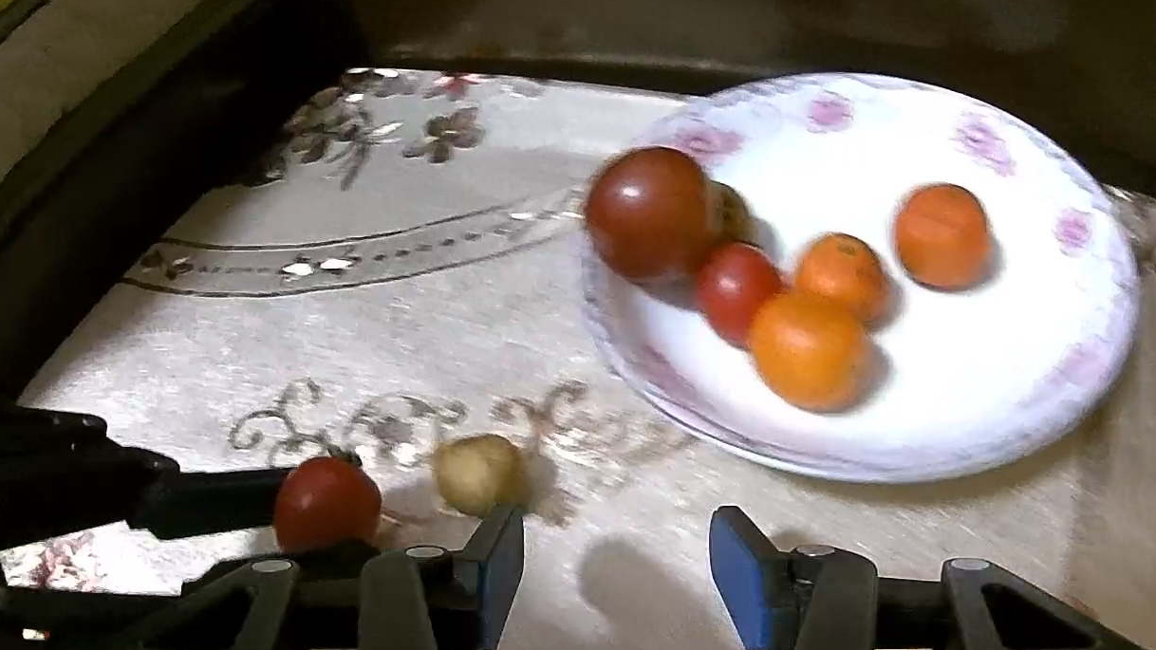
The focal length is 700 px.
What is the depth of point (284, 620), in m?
0.072
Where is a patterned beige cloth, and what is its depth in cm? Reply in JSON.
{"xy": [379, 301], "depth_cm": 26.8}
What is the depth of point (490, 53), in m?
0.355
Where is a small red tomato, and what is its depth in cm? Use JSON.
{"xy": [737, 279], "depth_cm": 20.4}
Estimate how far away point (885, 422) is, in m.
0.190
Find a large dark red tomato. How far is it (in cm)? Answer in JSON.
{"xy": [653, 206], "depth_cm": 20.0}
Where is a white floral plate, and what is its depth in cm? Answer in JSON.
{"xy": [996, 369], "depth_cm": 19.1}
